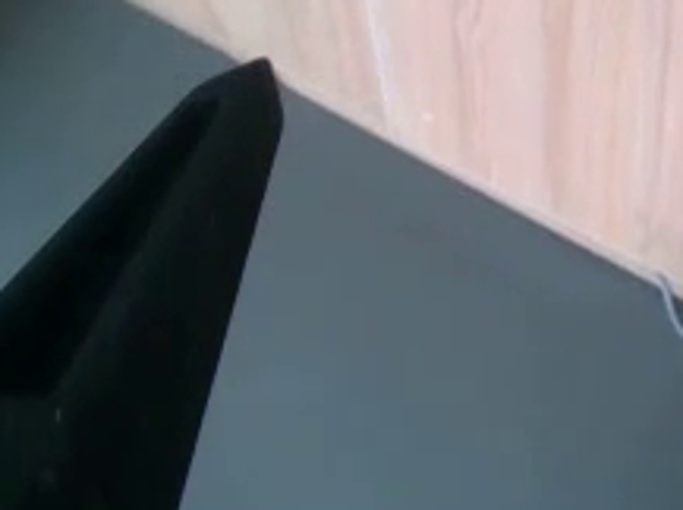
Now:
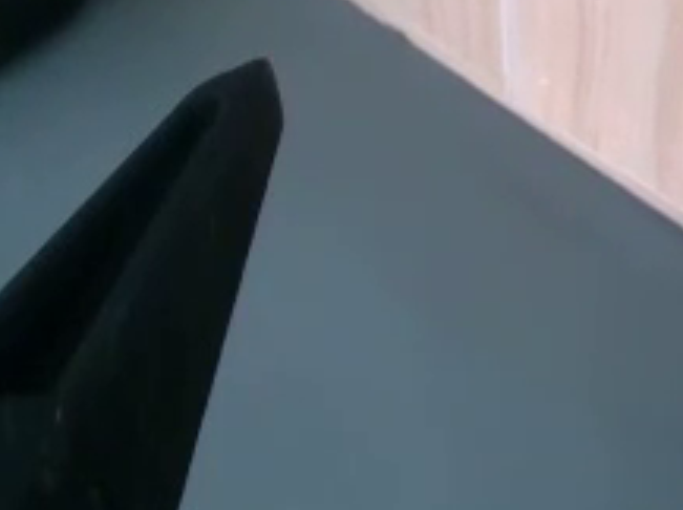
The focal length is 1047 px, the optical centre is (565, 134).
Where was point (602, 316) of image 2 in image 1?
[513, 350]
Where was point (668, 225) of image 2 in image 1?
[572, 247]
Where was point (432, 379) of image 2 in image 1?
[344, 440]
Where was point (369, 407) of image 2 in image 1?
[280, 479]
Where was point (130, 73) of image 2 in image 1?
out of view
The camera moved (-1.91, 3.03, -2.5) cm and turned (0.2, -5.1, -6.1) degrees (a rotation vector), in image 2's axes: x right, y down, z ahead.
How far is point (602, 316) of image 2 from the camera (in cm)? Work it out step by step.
In image 1: (513, 350)
Lens distortion: small
Corrected for the turn = (513, 350) rotated by (-0.2, 5.1, 6.1) degrees = (583, 352)
Disparity in y = 352 - 316 = 36 px
Pixels from centre = 352 - 134 = 218 px
Depth = (focal length × move down - pixels from centre × move ahead) / disparity = (1047 × 3.03 - 218 × (-2.5)) / 36 = (3172.41 - (-545)) / 36 = 3717.41 / 36 = 103.3 cm
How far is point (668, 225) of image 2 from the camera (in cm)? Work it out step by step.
In image 1: (572, 247)
Lens distortion: small
Corrected for the turn = (572, 247) rotated by (-0.2, 5.1, 6.1) degrees = (653, 256)
Disparity in y = 256 - 225 = 31 px
Pixels from centre = 256 - 134 = 122 px
Depth = (focal length × move down - pixels from centre × move ahead) / disparity = (1047 × 3.03 - 122 × (-2.5)) / 31 = (3172.41 - (-305)) / 31 = 3477.41 / 31 = 112.2 cm
